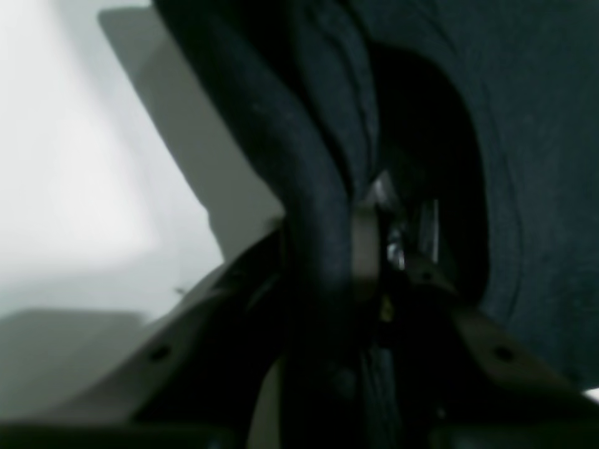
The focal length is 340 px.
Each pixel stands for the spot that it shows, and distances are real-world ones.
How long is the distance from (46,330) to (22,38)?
78 mm

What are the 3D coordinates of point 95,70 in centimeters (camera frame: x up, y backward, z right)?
(4.3, -10.1, -5.6)

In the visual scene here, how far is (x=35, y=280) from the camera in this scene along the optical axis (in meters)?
0.100

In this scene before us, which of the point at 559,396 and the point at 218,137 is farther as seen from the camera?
the point at 218,137

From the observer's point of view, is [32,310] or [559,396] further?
[32,310]

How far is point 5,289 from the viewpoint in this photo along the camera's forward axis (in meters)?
0.098

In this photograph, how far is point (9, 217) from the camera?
97 mm

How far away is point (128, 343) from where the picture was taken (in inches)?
4.21

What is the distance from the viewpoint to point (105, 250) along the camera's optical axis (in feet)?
0.342

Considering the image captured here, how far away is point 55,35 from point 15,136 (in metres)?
0.029

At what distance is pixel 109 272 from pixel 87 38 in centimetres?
6.6

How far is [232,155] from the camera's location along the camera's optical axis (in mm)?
114

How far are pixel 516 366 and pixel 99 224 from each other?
0.357 feet

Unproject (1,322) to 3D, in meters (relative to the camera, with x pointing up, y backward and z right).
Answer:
(-0.026, -0.098, -0.079)

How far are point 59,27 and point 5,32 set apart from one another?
12 millimetres

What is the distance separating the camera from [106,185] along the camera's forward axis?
0.103m

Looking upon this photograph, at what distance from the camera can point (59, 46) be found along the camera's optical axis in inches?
3.84

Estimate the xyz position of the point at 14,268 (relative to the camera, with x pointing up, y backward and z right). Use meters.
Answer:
(-0.012, -0.098, -0.076)

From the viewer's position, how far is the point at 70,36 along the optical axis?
0.322ft

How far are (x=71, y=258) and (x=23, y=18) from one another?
6.4 centimetres

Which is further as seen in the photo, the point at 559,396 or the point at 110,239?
the point at 110,239
